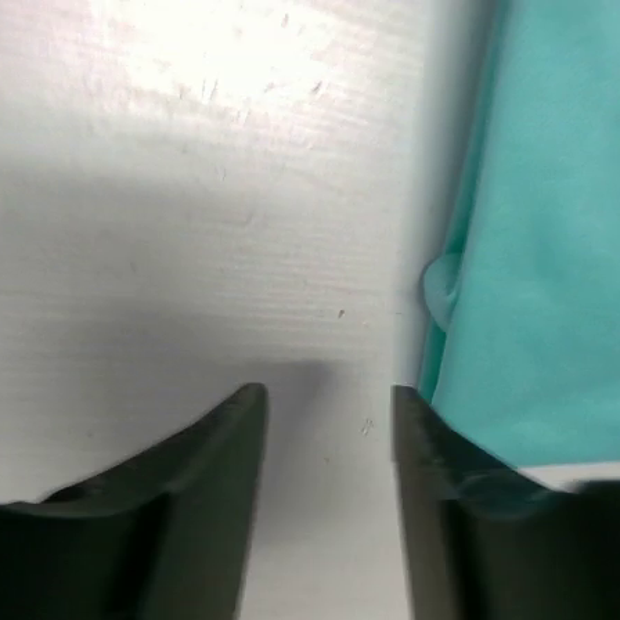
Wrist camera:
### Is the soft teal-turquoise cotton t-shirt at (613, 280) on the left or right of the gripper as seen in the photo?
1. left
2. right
2.

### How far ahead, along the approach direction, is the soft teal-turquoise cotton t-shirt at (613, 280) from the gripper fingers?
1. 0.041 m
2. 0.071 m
1.

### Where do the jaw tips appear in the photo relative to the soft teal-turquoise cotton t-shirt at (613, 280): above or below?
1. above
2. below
2.

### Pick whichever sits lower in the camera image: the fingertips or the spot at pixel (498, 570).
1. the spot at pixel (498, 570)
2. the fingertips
1.

